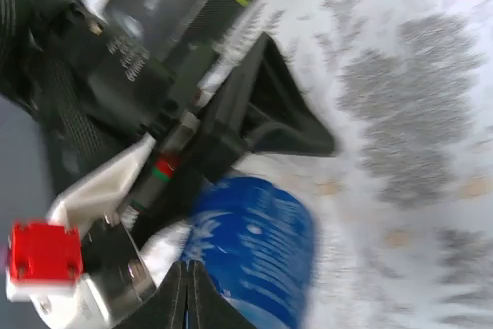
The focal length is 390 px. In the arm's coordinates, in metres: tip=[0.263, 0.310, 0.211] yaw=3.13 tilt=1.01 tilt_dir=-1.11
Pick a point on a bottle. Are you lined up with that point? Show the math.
Bottle: pixel (253, 237)
Where the gripper would land, going straight down: (188, 269)
Offset right in the picture ≈ 0.013 m
Offset up in the picture ≈ 0.012 m
Picture right, in the arm's axes = (cos(yaw), sin(yaw)) = (cos(3.13), sin(3.13)) = (-1.000, 0.012)
Picture up, in the arm's axes = (-sin(yaw), cos(yaw)) = (-0.012, -1.000)
Move = offset right · picture right + offset up · picture up = 0.013 · (-1.000, 0.012) + 0.012 · (-0.012, -1.000) = (-0.013, -0.012) m
Goal = tip + move = (0.263, 0.310) + (-0.013, -0.012) = (0.250, 0.298) m
Distance to move = √((-0.013)² + (-0.012)²) = 0.018 m
Lined up (within 0.02 m)? 0.018 < 0.02, so yes
